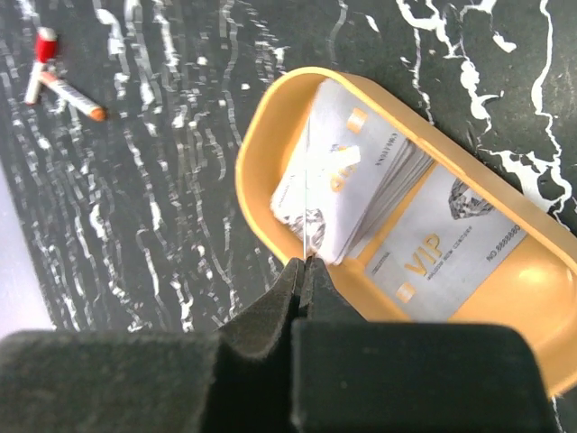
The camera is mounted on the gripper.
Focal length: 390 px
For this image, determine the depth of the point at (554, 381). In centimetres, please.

about 14.3 cm

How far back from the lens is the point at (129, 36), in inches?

about 13.9 in

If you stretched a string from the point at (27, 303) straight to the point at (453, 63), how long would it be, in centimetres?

about 72.8 cm

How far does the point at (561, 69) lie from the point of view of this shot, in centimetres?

about 15.4 cm

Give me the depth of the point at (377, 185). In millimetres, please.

about 191 mm

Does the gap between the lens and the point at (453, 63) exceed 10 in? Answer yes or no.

no

